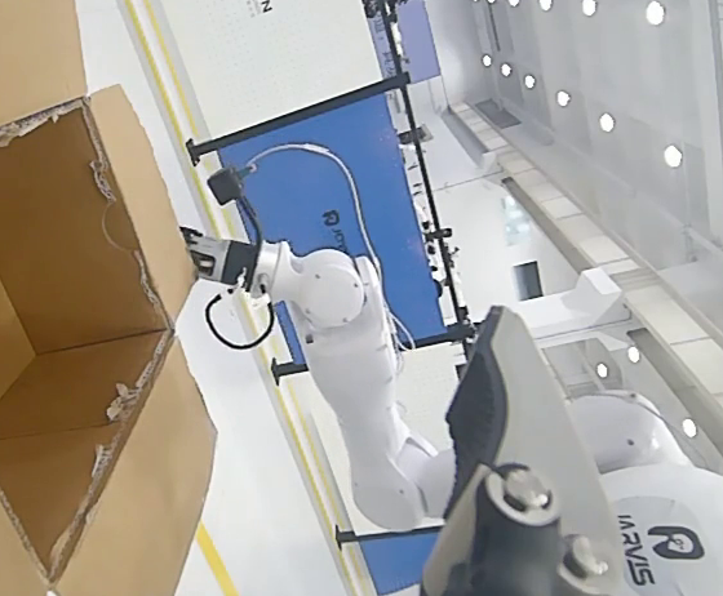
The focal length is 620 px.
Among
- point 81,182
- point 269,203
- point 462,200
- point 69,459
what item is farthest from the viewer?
point 462,200

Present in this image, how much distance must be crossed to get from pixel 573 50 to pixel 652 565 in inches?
312.75

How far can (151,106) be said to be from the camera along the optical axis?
2.84 meters

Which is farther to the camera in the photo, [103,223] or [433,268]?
[433,268]

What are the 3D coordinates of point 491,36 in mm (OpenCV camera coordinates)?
(1552, -3181, 8084)

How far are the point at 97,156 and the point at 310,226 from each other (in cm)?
302.5

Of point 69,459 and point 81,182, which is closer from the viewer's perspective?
point 69,459

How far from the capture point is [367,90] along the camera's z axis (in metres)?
3.11

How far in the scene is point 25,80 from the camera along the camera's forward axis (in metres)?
0.36

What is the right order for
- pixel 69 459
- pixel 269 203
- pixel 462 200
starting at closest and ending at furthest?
pixel 69 459 → pixel 269 203 → pixel 462 200

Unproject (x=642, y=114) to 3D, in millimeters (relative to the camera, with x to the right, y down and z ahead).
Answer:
(2724, -1824, 6917)

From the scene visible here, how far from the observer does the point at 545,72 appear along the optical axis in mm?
7926

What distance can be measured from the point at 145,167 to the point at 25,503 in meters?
0.34

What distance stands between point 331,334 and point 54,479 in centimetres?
42.6

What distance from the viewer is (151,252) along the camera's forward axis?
535 mm

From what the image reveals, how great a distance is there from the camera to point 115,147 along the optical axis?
507mm

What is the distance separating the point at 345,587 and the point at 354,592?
6.8 centimetres

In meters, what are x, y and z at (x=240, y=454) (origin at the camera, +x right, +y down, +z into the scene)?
(-0.582, 0.779, 3.035)

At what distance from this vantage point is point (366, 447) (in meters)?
0.82

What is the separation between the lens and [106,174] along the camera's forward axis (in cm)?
49.6

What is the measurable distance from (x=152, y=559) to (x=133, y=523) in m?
0.04

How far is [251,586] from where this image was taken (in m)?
2.78

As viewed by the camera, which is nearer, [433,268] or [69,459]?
[69,459]
